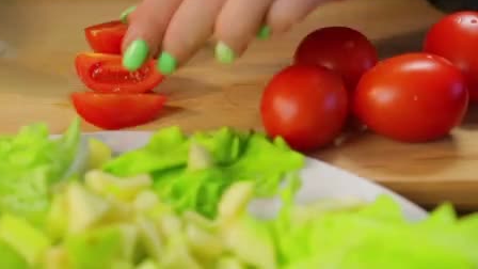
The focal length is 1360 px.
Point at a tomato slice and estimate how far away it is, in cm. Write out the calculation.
Pixel: (117, 108)
Edge pixels: (75, 108), (161, 109)
Size in pixels = √((161 - 75)² + (109 - 108)²) = 86 px
Actual size ≈ 3.6 cm
Depth = focal length · actual size / size in pixels = 1360 · 3.6 / 86 = 56.9 cm
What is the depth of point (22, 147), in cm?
50.3
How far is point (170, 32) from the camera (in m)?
0.547
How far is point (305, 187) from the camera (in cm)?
50.2
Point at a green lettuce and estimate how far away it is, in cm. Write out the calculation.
Pixel: (216, 168)
Edge pixels: (102, 168), (303, 161)
Size in pixels = √((303 - 102)² + (168 - 161)²) = 201 px
Actual size ≈ 7.6 cm
Depth = focal length · actual size / size in pixels = 1360 · 7.6 / 201 = 51.4 cm
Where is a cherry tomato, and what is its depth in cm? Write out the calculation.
Pixel: (412, 97)
Edge pixels: (353, 101), (467, 94)
Size in pixels = √((467 - 353)² + (101 - 94)²) = 114 px
Actual size ≈ 4.6 cm
Depth = focal length · actual size / size in pixels = 1360 · 4.6 / 114 = 54.9 cm
